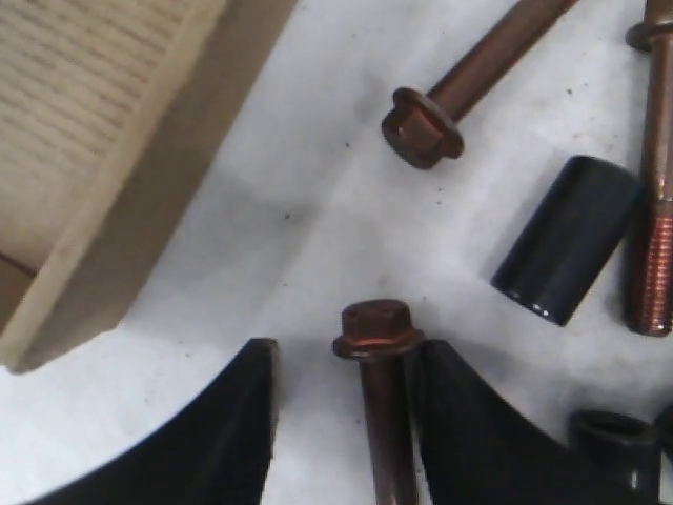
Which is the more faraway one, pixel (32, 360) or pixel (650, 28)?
Pixel (650, 28) is the farther one.
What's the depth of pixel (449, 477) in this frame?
About 92 mm from the camera.
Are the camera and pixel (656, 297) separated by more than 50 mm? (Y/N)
Y
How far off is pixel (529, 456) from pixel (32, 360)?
Roughly 81 mm.
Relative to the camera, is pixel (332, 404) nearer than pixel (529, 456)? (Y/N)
N
